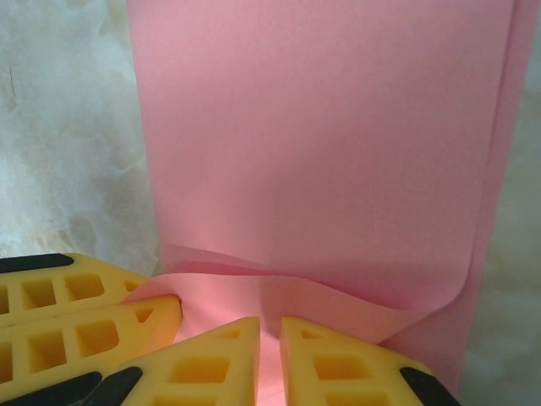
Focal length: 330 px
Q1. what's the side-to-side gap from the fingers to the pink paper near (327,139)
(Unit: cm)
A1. 1.1 to the right

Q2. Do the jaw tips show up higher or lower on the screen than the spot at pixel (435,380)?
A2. higher

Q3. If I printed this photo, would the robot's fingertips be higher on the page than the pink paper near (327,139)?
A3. no

